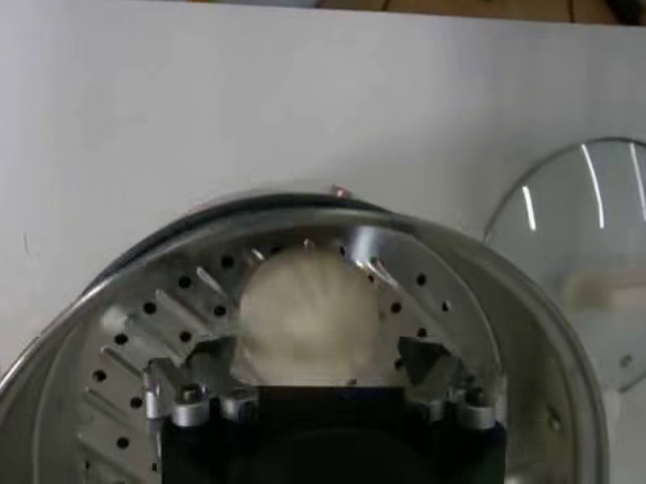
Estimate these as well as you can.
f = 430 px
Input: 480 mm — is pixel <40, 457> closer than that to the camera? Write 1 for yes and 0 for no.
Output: 1
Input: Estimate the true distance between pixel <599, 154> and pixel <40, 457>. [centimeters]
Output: It comes to 52.4 cm.
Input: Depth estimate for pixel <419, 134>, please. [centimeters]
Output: Looks like 40.1 cm.
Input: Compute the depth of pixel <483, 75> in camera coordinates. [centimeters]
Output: 40.8 cm or so.
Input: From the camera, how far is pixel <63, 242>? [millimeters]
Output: Pixel <63, 242> sits about 338 mm away.
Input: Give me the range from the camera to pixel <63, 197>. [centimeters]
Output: Roughly 33.3 cm from the viewpoint.
